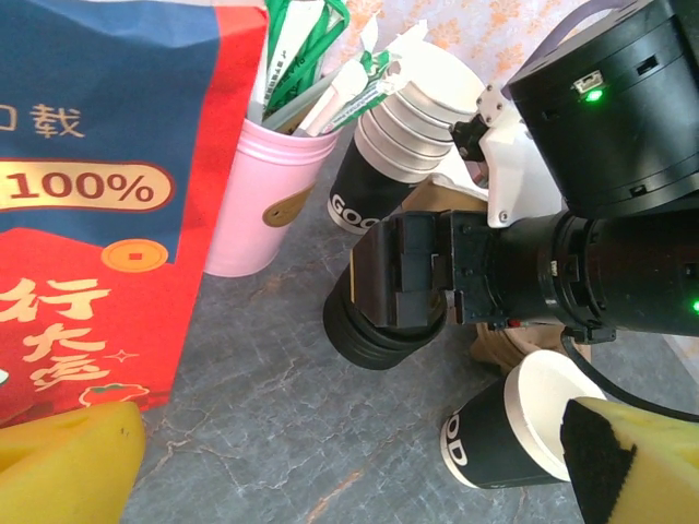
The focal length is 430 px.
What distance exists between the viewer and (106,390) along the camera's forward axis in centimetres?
23.8

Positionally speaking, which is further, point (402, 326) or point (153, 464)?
point (153, 464)

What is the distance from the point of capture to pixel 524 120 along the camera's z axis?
0.518ft

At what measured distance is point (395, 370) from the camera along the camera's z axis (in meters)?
0.38

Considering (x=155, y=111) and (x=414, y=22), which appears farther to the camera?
(x=414, y=22)

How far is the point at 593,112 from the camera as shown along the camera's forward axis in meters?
0.14

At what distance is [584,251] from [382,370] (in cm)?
22.7

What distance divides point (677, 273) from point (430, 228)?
0.371 feet

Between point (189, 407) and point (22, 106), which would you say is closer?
point (22, 106)

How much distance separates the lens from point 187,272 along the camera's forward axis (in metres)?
0.16

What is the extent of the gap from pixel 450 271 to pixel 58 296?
0.17 metres

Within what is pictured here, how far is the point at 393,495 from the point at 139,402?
19.3 cm

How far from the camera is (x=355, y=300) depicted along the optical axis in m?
0.28

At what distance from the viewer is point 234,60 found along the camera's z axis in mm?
94

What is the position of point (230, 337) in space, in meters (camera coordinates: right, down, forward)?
(-0.088, 0.058, 0.335)

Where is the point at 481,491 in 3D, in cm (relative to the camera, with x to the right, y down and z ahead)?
(11.2, 18.8, 34.9)

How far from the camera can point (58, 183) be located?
109mm

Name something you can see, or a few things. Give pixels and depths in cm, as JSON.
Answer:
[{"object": "pink cup", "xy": [263, 209], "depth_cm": 30.2}]
